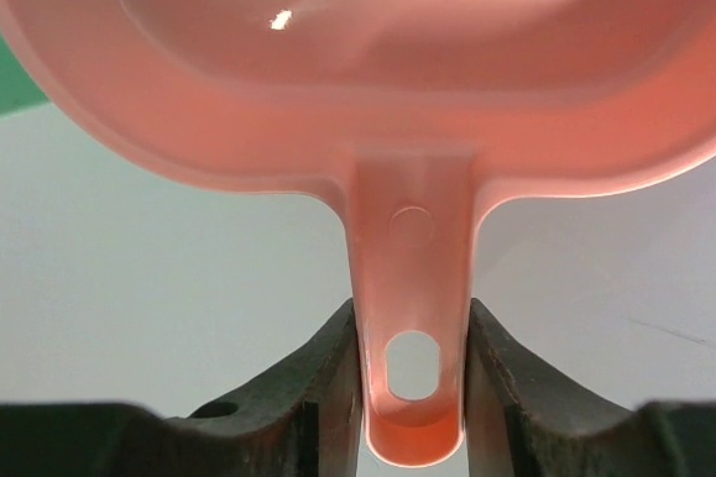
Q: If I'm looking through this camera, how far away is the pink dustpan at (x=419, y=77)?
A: 120 mm.
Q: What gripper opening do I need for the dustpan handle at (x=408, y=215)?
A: 24 mm.
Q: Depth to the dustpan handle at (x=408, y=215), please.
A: 106 mm.
